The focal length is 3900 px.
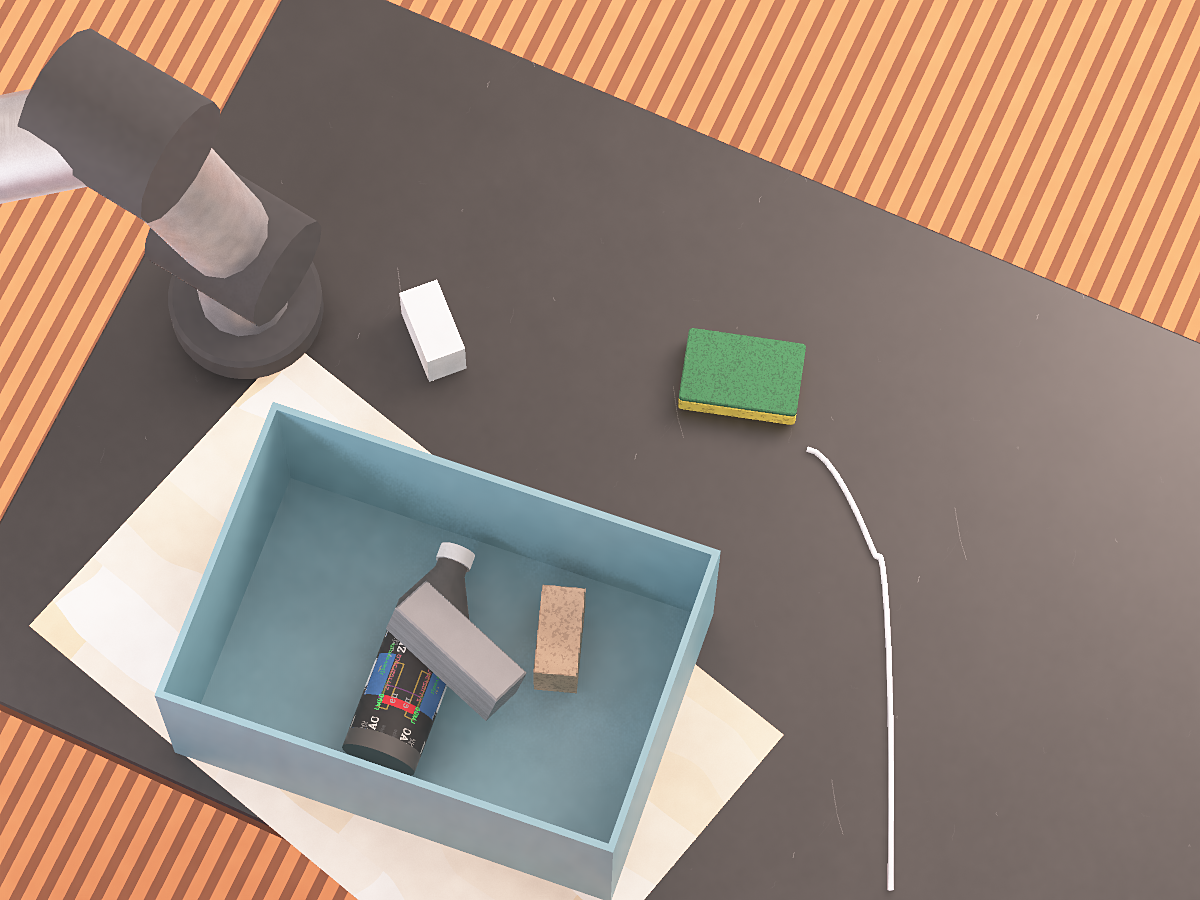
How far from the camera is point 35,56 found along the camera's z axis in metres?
4.38

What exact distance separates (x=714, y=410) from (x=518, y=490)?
26.2 centimetres

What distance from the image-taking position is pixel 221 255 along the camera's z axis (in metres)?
3.08

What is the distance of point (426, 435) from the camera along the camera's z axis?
330.3cm

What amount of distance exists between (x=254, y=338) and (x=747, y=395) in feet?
1.38

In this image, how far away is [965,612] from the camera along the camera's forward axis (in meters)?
3.25

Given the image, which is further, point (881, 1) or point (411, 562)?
point (881, 1)

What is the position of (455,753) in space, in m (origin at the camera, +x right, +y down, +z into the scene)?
(-0.119, 0.250, 3.206)

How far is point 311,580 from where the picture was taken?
3.25 meters

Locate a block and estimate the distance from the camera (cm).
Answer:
(433, 330), 328.5 cm

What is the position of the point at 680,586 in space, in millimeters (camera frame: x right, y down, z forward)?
(66, 112, 3193)

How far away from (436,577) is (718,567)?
0.794ft

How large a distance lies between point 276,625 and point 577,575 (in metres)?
0.25

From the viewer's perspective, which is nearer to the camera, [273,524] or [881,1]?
[273,524]

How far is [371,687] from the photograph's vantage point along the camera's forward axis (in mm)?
3170

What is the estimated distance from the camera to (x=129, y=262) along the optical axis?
429.2 cm

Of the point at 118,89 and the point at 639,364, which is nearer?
the point at 118,89

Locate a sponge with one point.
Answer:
(741, 376)

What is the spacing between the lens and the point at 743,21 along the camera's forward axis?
439.6cm
